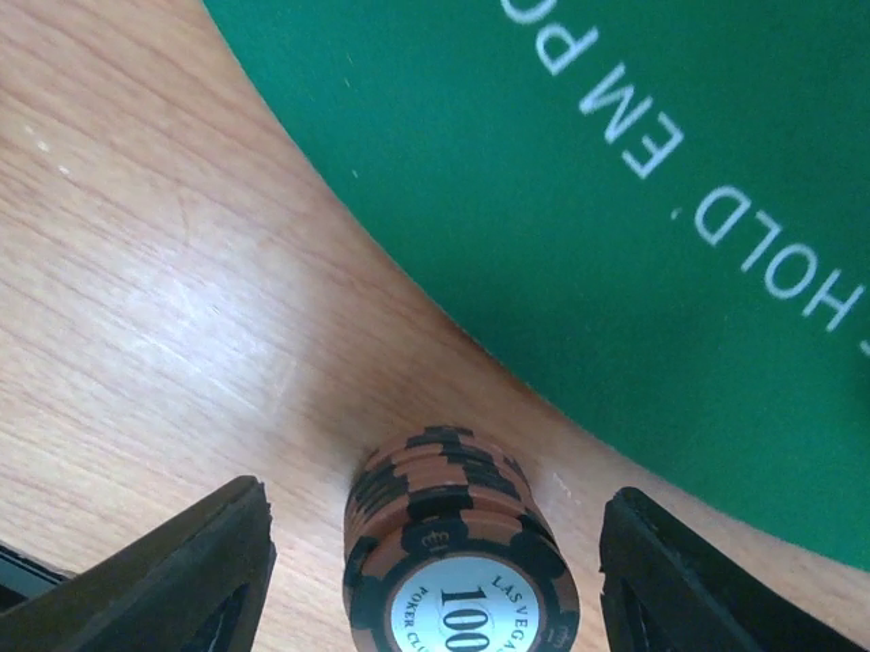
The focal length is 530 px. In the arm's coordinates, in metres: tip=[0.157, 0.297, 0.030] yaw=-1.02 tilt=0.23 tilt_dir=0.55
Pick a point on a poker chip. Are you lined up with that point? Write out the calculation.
Poker chip: at (454, 564)
Where the gripper would land: (441, 513)
Error right in the image ≈ 0.003 m
Error up in the image ≈ -0.002 m
Image right, in the arm's axes = (cos(yaw), sin(yaw)) = (cos(-1.02), sin(-1.02)) = (0.523, -0.852)
Image up, in the arm's axes = (-sin(yaw), cos(yaw)) = (0.852, 0.523)
Move = error right × image right + error up × image up = 0.003 × (0.523, -0.852) + (-0.002) × (0.852, 0.523) = (0.000, -0.004) m
Target = tip + move = (0.157, 0.297) + (0.000, -0.004) = (0.157, 0.293) m
Distance to move = √(0.000² + (-0.004)²) = 0.004 m
Lined up (within 0.02 m)? 0.004 < 0.02, so yes
